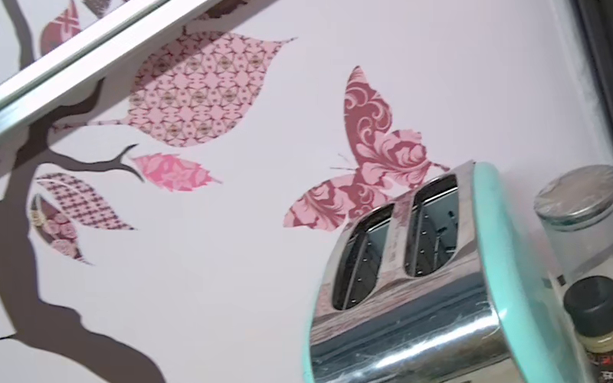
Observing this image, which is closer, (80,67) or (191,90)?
(80,67)

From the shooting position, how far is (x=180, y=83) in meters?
0.54

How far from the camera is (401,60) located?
529 millimetres

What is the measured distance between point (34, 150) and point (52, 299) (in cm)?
14.7

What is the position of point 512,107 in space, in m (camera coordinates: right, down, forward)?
(0.225, -0.085, 0.541)

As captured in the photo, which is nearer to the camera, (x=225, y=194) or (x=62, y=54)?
(x=62, y=54)

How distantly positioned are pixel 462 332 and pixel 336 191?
0.29 m

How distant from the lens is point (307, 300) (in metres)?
0.60

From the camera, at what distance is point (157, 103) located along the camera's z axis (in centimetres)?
54.2

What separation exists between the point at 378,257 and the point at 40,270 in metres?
0.36

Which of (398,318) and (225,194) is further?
(225,194)

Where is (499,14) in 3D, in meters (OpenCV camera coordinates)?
(0.197, -0.165, 0.518)

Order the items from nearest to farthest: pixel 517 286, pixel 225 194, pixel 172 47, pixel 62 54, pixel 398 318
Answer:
pixel 517 286, pixel 398 318, pixel 62 54, pixel 172 47, pixel 225 194

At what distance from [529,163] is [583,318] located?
0.25m

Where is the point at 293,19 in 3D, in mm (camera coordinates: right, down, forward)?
(-5, -146, 519)

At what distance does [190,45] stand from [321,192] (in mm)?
175

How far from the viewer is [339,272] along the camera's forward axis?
16.43 inches

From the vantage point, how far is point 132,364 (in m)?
0.61

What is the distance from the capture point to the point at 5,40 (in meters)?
0.52

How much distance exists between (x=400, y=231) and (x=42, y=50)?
349 millimetres

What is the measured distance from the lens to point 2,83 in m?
0.50

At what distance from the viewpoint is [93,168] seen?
560 millimetres

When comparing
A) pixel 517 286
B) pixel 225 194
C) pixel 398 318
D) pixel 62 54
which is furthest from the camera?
pixel 225 194
